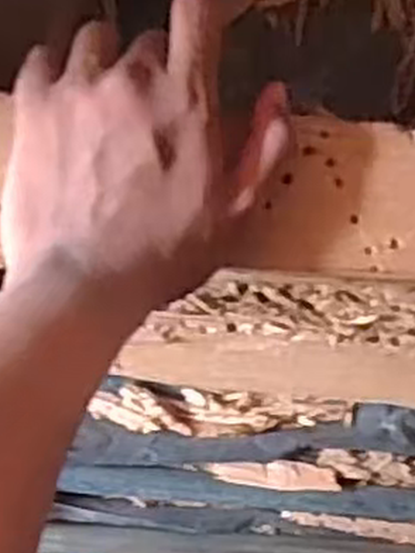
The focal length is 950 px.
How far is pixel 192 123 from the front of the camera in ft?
1.36

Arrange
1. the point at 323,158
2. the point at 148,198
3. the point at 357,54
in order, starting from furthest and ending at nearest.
the point at 357,54, the point at 323,158, the point at 148,198

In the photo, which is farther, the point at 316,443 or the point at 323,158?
the point at 316,443

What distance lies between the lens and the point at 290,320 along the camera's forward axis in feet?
1.89

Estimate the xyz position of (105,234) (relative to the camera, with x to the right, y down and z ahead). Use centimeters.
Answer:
(-4.3, -1.7, 40.8)

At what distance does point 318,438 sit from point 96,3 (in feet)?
1.02

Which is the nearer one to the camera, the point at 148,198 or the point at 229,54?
the point at 148,198

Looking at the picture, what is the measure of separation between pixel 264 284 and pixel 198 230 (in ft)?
0.55

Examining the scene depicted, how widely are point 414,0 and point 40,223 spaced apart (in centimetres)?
33.9

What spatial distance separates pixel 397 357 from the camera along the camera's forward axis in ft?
1.92

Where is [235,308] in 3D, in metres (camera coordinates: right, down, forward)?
(0.017, 0.019, 0.578)

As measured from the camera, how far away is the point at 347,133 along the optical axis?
461 millimetres

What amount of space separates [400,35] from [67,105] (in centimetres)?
29.8

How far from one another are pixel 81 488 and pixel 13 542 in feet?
1.04

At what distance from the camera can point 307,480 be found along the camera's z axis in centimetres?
60.3

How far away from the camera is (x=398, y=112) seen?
64.4 centimetres

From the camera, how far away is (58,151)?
1.367 feet

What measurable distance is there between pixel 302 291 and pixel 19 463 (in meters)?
0.32

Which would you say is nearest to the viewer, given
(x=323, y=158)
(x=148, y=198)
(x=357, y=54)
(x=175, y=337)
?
(x=148, y=198)

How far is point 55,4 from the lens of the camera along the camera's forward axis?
2.042 feet

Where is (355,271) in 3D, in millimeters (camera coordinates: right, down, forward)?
(72, -2, 464)

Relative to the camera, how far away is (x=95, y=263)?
396 millimetres

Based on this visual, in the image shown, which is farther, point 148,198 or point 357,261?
point 357,261
